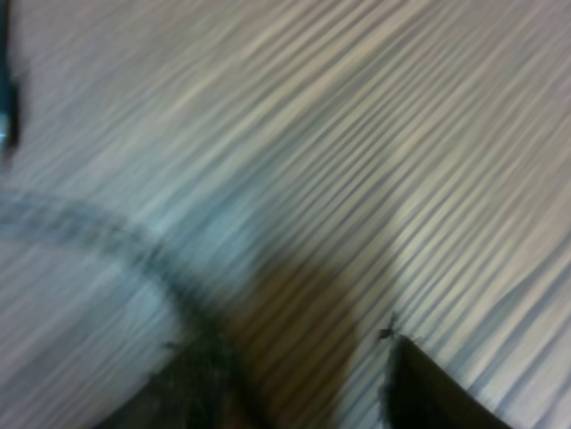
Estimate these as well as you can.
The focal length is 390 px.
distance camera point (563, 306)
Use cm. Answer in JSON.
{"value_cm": 11.7}

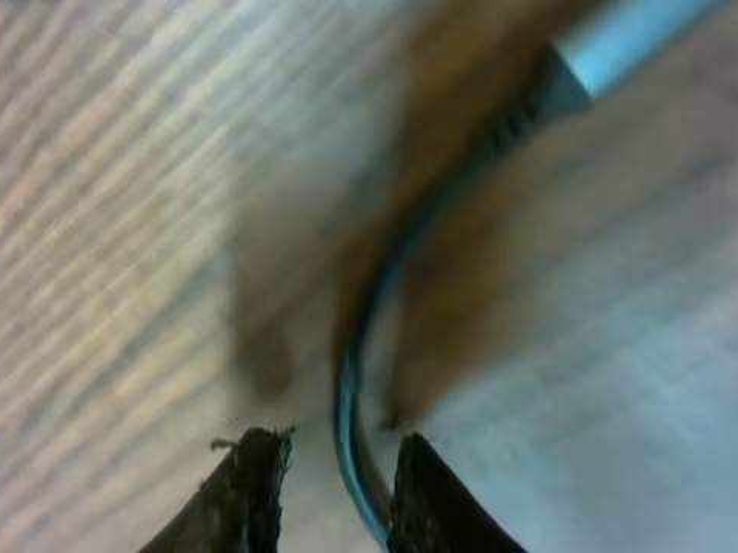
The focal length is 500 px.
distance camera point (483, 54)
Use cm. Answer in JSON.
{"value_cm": 7.4}

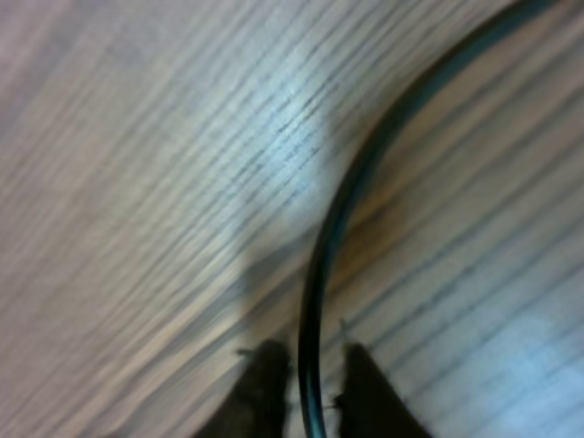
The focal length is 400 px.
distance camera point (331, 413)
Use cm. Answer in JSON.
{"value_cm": 12.2}

